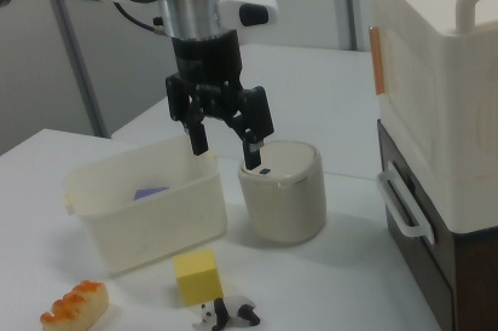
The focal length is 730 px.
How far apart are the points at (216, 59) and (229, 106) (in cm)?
6.1
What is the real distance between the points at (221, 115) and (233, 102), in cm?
2.4
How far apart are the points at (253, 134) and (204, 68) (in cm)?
9.3
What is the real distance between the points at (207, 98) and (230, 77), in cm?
4.9
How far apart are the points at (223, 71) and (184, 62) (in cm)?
4.4
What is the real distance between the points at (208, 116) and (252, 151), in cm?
7.2
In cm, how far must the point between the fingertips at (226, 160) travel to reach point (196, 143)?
4.7
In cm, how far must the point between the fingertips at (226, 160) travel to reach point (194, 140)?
4.9
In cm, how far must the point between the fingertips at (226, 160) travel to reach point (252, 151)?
6.0
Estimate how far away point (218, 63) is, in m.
0.827
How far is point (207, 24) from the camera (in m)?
0.797
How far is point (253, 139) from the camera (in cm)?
86.0
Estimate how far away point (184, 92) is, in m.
0.908
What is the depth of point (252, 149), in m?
0.877
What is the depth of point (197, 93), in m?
0.875
